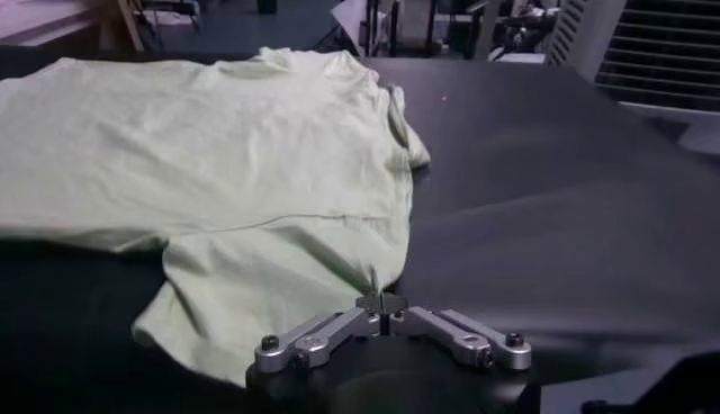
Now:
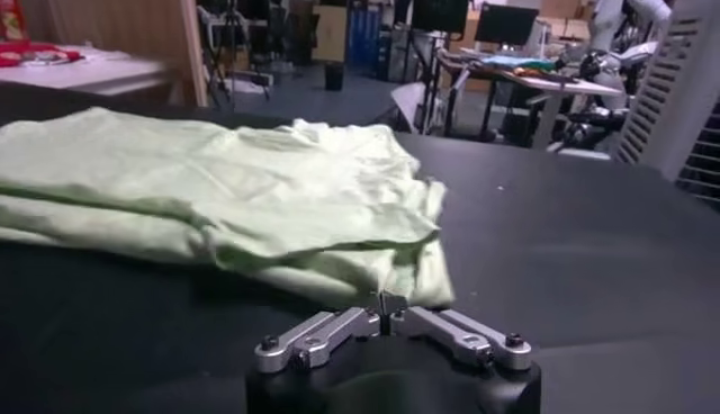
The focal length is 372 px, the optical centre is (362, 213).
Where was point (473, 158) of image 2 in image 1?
[419, 74]
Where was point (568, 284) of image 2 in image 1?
[496, 166]
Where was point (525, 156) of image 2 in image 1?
[465, 68]
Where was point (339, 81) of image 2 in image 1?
[272, 2]
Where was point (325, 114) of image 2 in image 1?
[268, 41]
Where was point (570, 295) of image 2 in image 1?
[498, 173]
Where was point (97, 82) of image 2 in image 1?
[19, 33]
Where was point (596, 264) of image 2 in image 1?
[518, 150]
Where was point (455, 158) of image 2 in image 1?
[404, 76]
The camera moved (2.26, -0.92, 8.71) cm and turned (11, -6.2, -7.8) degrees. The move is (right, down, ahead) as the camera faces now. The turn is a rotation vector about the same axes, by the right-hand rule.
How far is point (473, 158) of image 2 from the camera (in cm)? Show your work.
In image 1: (419, 74)
Lens distortion: small
Corrected for the turn = (419, 74) rotated by (-11, 6.2, 7.8) degrees = (470, 160)
Disparity in x = 470 - 473 = -3 px, too small to triangulate
Depth ≈ 55.1 cm
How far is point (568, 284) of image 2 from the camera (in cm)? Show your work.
In image 1: (496, 166)
Lens distortion: small
Corrected for the turn = (496, 166) rotated by (-11, 6.2, 7.8) degrees = (544, 259)
Disparity in y = 259 - 284 = -25 px
Pixels from centre = 259 - 213 = 46 px
Depth = (focal length * move down - pixels from centre * move ahead) / disparity = (372 * (-0.92) - 46 * 8.71) / (-25) = (-342.24 - 400.66) / (-25) = -742.9 / (-25) = 29.7 cm
